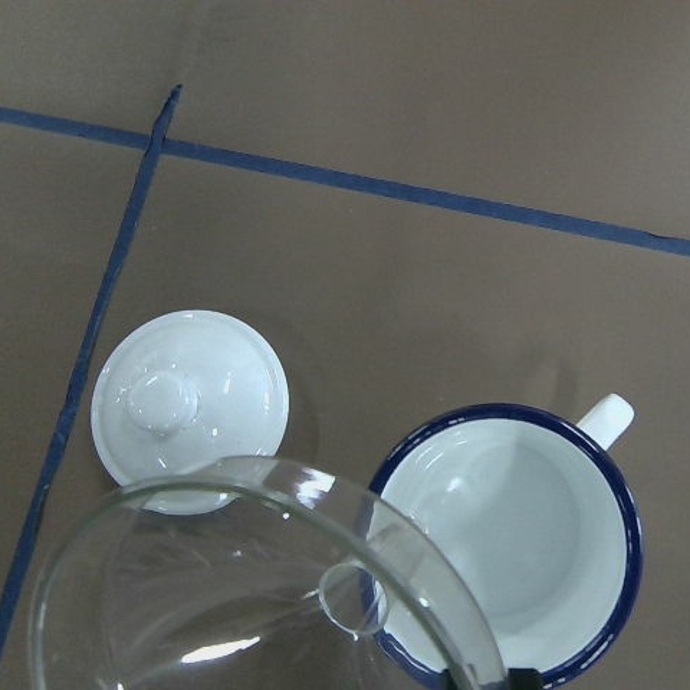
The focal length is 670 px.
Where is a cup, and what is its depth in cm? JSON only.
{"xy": [516, 489], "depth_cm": 29.0}
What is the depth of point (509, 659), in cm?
26.7
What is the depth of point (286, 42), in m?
0.407
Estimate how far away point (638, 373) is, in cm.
36.0
